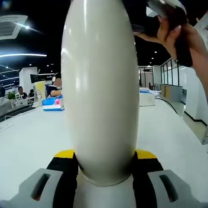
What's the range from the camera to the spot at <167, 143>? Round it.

13 centimetres

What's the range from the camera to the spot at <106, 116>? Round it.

6 centimetres

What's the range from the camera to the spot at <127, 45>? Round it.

6 centimetres

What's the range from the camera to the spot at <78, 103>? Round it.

6 centimetres

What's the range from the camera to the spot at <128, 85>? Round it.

6 centimetres

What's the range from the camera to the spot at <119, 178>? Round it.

8 centimetres

